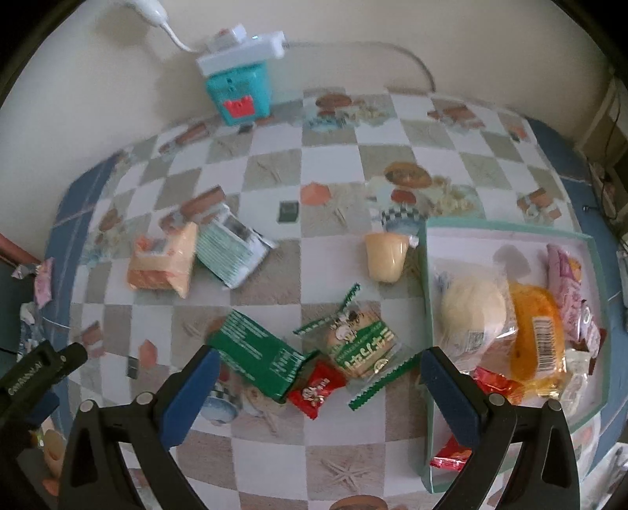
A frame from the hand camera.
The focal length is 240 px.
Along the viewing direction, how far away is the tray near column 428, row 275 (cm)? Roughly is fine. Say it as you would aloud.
seventeen centimetres
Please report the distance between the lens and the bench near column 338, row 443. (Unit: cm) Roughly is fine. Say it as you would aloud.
sixteen centimetres
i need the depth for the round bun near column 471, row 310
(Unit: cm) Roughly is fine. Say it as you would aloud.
fifteen centimetres
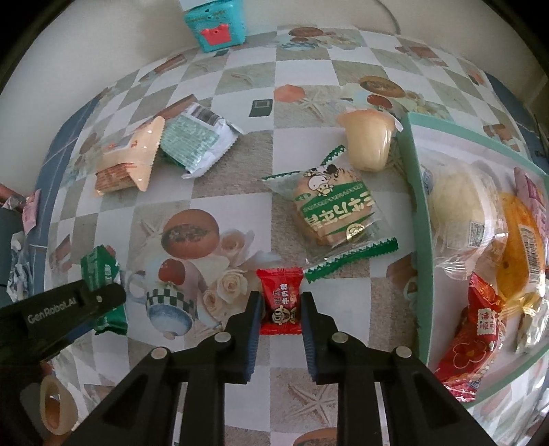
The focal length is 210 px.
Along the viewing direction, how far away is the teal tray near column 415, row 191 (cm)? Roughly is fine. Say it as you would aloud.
twelve centimetres
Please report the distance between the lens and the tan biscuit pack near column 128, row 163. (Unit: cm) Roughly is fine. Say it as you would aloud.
thirteen centimetres
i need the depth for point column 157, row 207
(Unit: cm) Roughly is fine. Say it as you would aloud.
sixteen centimetres
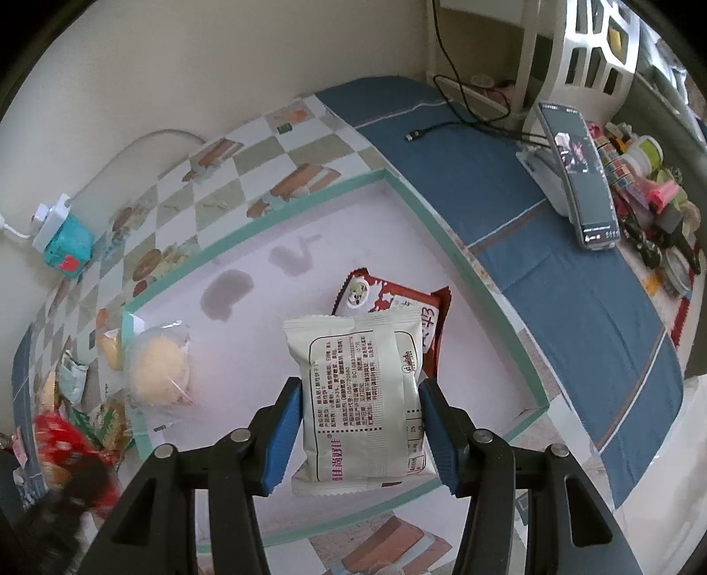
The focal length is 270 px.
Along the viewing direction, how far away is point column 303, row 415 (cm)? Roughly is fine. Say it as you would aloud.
ten centimetres
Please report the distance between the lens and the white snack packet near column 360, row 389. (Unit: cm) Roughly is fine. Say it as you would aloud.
eleven centimetres
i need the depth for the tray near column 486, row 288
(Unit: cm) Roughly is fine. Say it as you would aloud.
seventeen centimetres
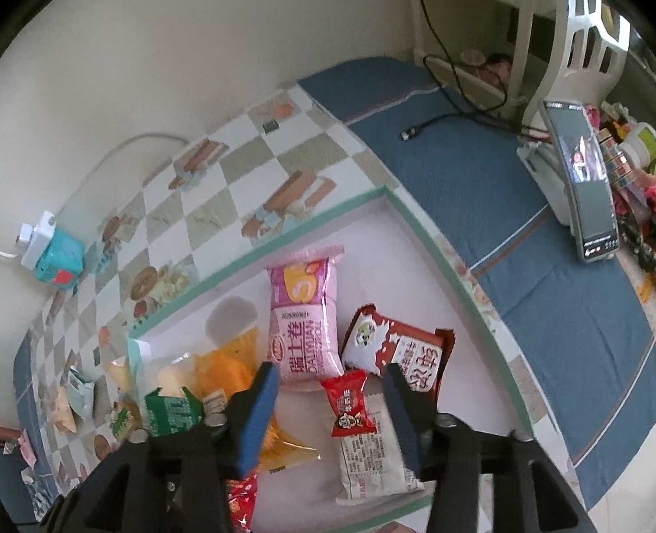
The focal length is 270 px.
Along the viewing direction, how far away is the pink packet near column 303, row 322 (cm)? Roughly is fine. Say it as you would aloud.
eighteen centimetres
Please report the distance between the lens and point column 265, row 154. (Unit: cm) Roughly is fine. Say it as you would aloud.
thirty-one centimetres
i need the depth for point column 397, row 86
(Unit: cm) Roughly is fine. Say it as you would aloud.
thirty-two centimetres
